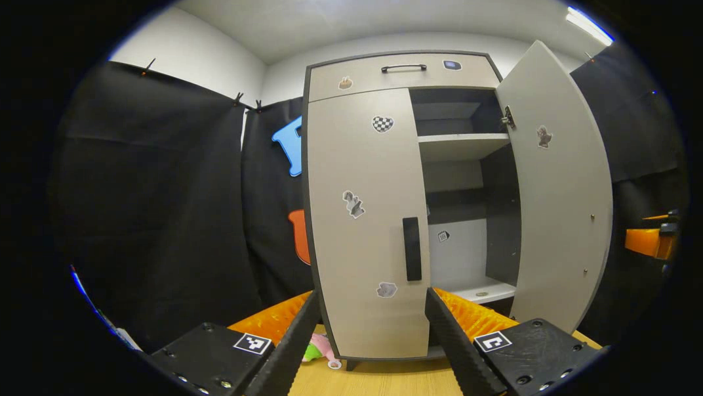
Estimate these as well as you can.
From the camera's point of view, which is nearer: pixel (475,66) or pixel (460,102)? Pixel (475,66).
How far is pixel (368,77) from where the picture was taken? 43.3 cm.
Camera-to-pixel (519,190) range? 36.0 cm.
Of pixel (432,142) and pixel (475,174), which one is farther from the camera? Pixel (475,174).
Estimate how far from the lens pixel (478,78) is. 37.2 cm.
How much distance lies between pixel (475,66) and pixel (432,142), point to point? 29.7 cm.
